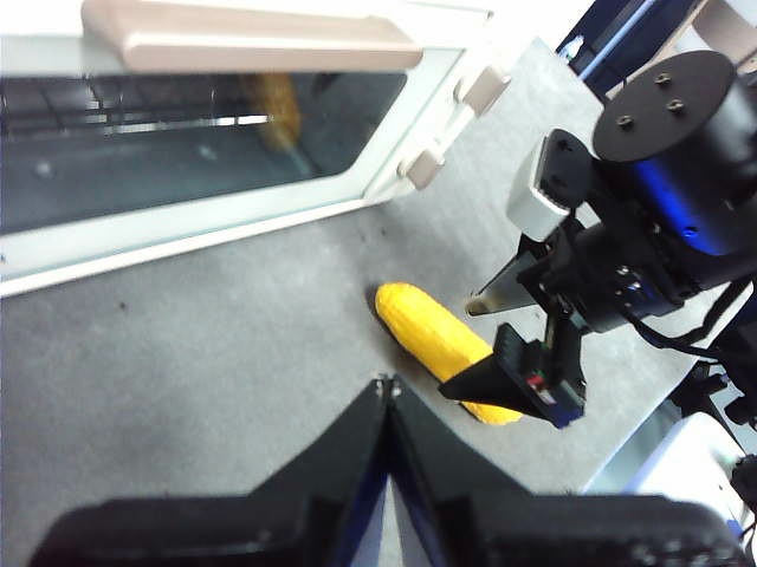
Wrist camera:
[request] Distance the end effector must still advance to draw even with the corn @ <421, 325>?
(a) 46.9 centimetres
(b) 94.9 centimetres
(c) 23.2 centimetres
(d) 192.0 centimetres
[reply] c
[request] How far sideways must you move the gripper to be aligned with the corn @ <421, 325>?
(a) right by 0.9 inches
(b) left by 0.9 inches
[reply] a
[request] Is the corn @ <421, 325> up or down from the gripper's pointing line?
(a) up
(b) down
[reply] b
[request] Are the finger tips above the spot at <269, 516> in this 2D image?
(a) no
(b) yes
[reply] b
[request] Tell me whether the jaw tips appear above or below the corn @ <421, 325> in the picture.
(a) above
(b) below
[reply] b
